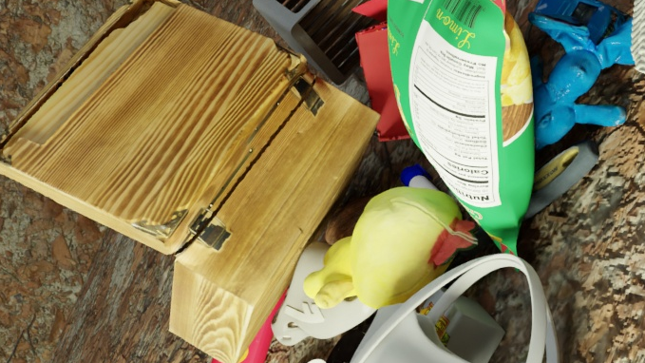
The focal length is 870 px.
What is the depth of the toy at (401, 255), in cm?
82.4
